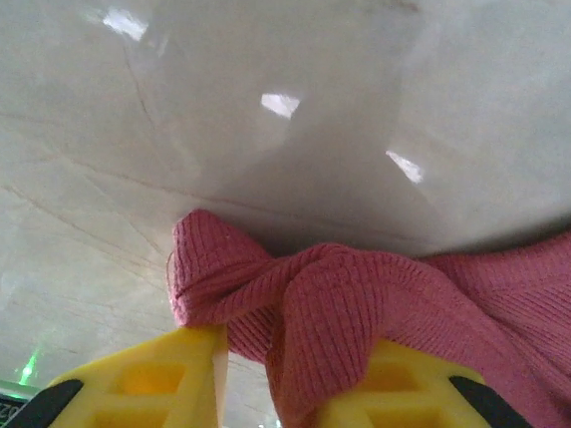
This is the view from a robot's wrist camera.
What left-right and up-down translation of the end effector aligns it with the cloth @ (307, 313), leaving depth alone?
0.7 centimetres to the right, 2.3 centimetres up
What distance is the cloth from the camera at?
approx. 6.9 centimetres
